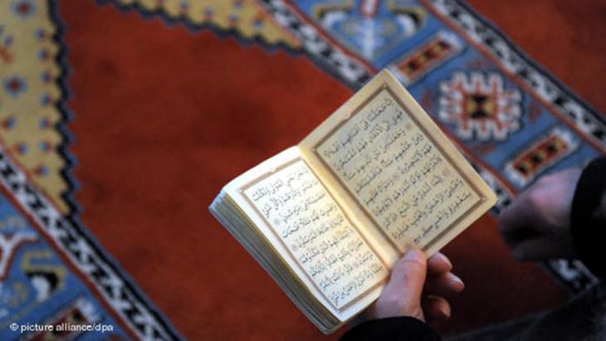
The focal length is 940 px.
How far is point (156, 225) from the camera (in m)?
0.892
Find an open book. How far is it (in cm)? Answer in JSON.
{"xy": [352, 202], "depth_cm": 65.3}
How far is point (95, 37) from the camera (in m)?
0.971
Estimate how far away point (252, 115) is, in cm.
94.1
